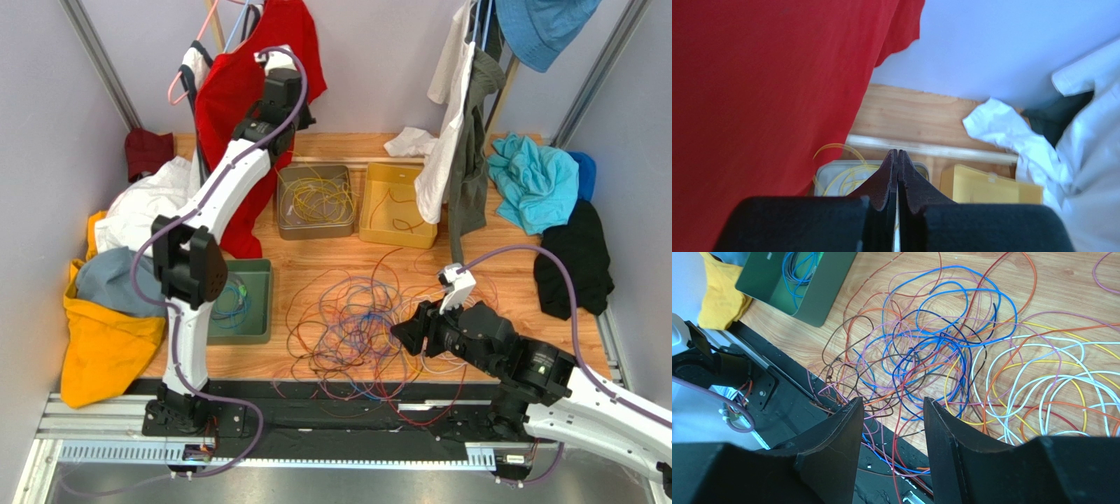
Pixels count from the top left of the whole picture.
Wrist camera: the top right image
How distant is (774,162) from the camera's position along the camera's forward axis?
6.36 inches

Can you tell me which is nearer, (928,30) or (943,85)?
(928,30)

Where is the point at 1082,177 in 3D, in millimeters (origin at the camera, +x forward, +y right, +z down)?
(396, 322, 87)

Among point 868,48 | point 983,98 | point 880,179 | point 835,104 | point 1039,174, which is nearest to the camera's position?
point 880,179

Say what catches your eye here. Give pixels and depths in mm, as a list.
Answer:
- red shirt (766,79): 107 mm

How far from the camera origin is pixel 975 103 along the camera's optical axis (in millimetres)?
528

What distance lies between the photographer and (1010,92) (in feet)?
1.605

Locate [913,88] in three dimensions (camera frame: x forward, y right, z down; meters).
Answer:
(0.492, 0.031, -0.086)

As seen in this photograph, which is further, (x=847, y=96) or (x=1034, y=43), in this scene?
(x=1034, y=43)

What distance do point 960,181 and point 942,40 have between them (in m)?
0.271

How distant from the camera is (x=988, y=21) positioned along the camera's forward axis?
318 mm

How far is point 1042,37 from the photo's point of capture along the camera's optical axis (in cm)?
34.2

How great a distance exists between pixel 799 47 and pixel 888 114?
0.344m

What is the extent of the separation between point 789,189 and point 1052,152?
0.464m

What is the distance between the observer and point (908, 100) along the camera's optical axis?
1.592ft

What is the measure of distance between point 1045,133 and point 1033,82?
138 mm

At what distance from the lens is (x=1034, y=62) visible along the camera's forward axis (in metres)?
0.394

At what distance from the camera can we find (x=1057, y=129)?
0.494 metres
